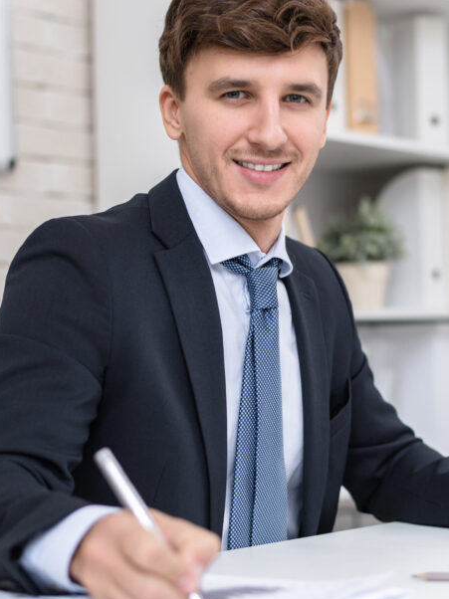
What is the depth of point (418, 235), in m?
2.916
